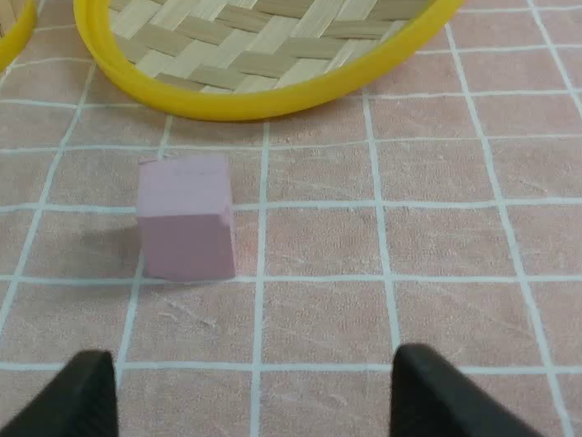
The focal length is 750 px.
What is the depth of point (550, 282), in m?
0.274
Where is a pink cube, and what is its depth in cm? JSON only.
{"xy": [183, 184], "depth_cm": 28.0}
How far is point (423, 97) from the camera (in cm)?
36.3
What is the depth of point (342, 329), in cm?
26.7
